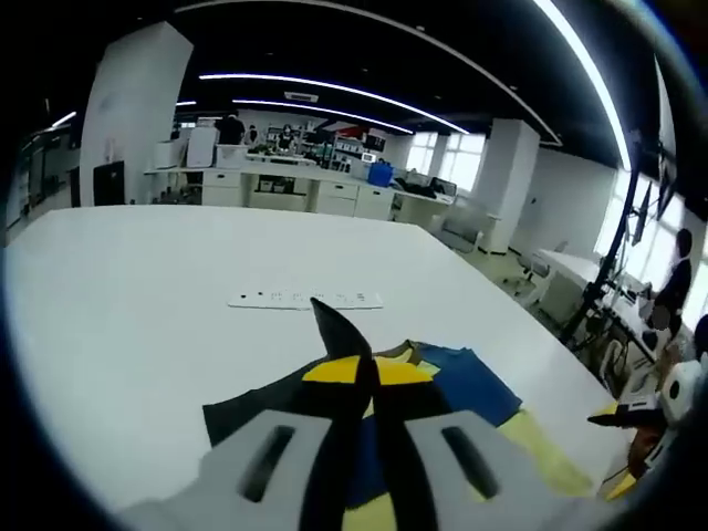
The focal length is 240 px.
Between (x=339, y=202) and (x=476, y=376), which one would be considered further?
(x=339, y=202)

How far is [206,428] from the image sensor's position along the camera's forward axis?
15.7cm

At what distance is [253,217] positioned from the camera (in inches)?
29.74

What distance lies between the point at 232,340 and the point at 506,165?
475.4cm

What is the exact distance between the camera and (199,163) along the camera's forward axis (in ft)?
5.411

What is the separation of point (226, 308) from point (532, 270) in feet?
10.124

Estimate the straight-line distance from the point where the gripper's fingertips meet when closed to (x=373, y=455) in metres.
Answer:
0.167

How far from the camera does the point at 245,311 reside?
1.146 feet

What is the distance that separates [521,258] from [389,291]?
2944mm

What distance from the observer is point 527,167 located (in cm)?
353.4

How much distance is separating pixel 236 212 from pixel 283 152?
16.459 feet

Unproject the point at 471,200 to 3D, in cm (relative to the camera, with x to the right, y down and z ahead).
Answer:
(136.5, -75.2, 269.6)

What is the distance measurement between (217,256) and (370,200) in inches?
80.06

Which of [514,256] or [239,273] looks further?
[514,256]

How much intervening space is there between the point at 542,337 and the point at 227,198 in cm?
235.2

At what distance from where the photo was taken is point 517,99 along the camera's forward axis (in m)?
2.357

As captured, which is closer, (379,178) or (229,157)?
(229,157)

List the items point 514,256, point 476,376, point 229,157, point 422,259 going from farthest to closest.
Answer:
point 514,256, point 229,157, point 422,259, point 476,376

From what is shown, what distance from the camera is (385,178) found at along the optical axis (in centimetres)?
247.3

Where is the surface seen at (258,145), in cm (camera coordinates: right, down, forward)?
(-238.4, -255.8, 439.4)

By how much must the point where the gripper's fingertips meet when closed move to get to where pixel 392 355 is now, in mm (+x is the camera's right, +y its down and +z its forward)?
(45, 98, 215)

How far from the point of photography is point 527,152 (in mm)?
3392

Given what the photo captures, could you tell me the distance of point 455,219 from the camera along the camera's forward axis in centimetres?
266.1

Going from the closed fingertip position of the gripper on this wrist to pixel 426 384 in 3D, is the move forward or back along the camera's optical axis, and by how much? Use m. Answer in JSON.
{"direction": "back", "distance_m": 0.044}

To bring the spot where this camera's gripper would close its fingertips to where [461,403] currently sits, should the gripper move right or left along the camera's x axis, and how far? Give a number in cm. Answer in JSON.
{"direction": "right", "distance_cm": 13.9}

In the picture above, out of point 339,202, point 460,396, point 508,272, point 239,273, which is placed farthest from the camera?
point 508,272

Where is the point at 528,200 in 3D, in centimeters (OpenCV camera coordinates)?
(366.1, -132.0, 417.8)
